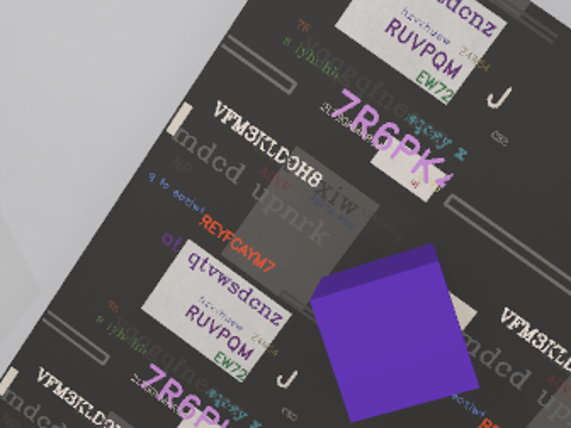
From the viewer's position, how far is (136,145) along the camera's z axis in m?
0.220

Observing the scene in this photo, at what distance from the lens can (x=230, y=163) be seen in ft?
0.683

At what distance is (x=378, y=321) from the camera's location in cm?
17.8

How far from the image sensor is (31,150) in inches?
8.84

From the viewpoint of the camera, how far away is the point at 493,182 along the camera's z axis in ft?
0.656

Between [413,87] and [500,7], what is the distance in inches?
1.04

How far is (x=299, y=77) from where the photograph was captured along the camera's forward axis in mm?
204

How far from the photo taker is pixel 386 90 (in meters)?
0.201

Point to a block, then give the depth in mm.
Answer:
(393, 333), 178 mm

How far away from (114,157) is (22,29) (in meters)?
0.042

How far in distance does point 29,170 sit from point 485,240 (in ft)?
0.401

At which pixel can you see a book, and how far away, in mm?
[308, 182], 206 mm

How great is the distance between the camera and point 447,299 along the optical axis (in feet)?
0.576

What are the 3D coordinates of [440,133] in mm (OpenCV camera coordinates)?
(37, -19, 201)

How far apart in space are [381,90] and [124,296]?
8.4 cm

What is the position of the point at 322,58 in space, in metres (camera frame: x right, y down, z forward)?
(0.009, -0.038, 0.203)
